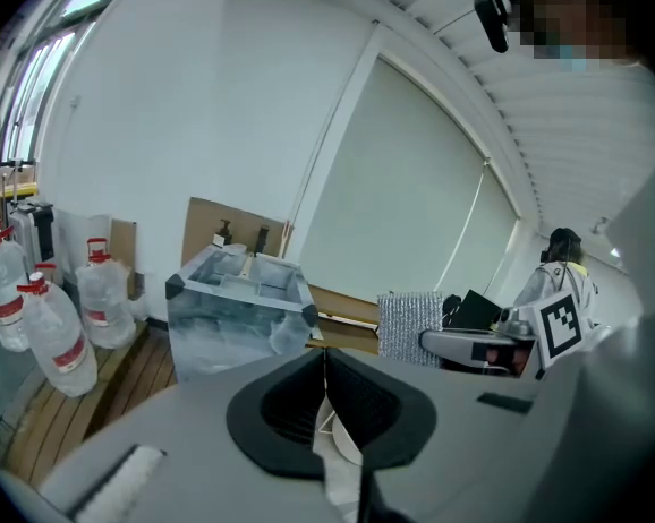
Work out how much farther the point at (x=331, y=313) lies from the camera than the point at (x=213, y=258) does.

189 millimeters

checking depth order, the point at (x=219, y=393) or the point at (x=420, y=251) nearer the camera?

the point at (x=219, y=393)

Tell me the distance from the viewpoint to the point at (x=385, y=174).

1211 millimeters

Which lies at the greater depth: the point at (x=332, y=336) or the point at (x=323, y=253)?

the point at (x=323, y=253)

